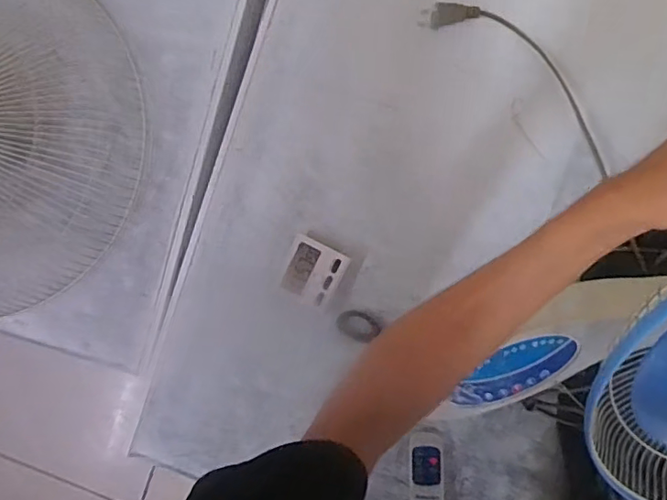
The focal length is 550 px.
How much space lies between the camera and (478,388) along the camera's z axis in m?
0.54

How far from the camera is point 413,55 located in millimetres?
603

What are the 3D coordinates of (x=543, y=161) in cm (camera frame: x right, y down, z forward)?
(22.8, -9.6, 58.1)

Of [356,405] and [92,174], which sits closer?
[356,405]

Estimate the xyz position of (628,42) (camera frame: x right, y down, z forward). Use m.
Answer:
(0.332, -0.233, 0.597)

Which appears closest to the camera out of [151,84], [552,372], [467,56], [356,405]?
[356,405]

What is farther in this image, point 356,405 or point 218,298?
point 218,298

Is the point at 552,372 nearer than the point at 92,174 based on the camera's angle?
Yes

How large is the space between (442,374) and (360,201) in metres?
0.28

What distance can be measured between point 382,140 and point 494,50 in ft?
0.51

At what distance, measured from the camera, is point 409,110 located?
0.61 metres

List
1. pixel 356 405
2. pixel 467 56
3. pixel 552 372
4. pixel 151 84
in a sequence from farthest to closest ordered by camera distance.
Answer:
pixel 151 84 → pixel 467 56 → pixel 552 372 → pixel 356 405

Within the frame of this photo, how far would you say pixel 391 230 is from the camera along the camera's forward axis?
614mm

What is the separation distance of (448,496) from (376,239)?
11.84 inches

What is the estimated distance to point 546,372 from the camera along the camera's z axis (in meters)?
0.54

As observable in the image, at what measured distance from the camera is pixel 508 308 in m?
0.35

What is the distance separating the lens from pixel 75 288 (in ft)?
2.32

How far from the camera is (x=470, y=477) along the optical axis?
1.991 feet

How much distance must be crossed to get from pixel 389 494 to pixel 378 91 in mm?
456

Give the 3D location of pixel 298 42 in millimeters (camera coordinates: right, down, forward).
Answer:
(-40, -241, 638)

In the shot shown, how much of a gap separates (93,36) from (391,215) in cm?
42.9

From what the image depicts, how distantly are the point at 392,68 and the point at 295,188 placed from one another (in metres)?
0.17

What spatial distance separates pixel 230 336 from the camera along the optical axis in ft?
2.12
